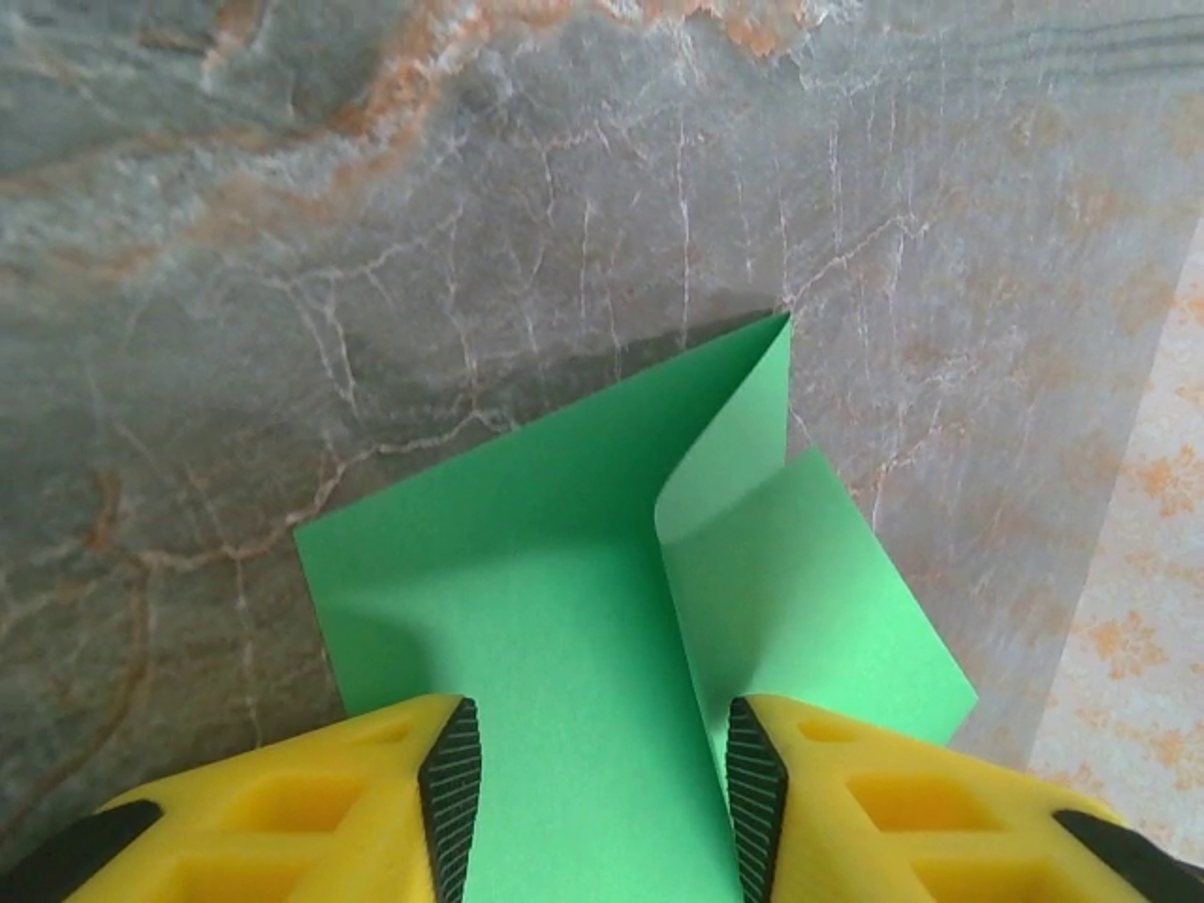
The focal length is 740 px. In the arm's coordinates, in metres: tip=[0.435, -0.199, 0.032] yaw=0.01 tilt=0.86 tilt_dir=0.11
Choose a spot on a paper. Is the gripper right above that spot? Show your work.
Paper: pixel (503, 578)
Where the gripper would land: (525, 680)
Gap right in the picture: about -0.001 m
Gap up in the picture: about 0.016 m
Picture right, in the arm's axes = (cos(yaw), sin(yaw)) = (cos(0.01), sin(0.01)) = (1.000, 0.010)
Picture up, in the arm's axes = (-sin(yaw), cos(yaw)) = (-0.010, 1.000)
Move = gap right * picture right + gap up * picture up = -0.001 * (1.000, 0.010) + 0.016 * (-0.010, 1.000) = (-0.001, 0.016) m
Target = tip + move = (0.435, -0.199) + (-0.001, 0.016) = (0.434, -0.183) m
Length of the move = sqrt((-0.001)^2 + 0.016^2) = 0.016 m
Lined up (within 0.02 m)? 0.016 < 0.02, so yes
